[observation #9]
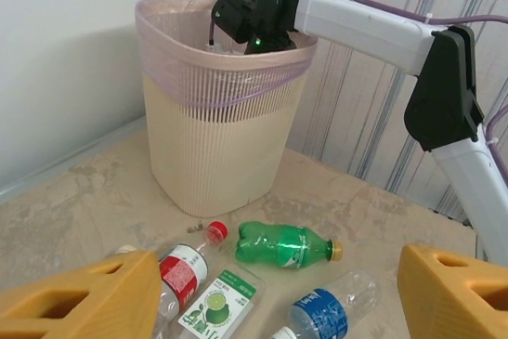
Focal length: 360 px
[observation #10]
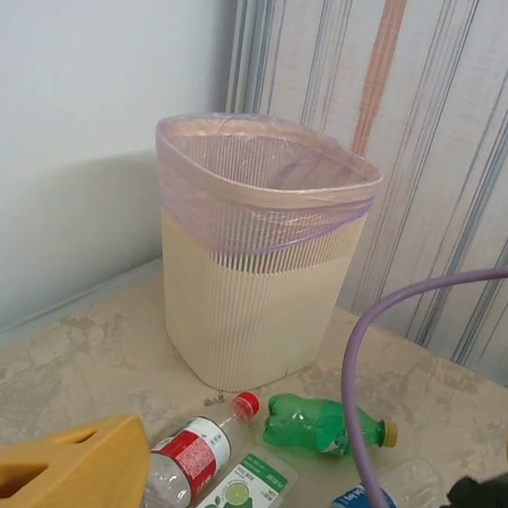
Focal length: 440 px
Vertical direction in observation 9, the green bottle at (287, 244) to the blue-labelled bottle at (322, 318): down.
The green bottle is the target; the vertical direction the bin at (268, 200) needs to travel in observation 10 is down.
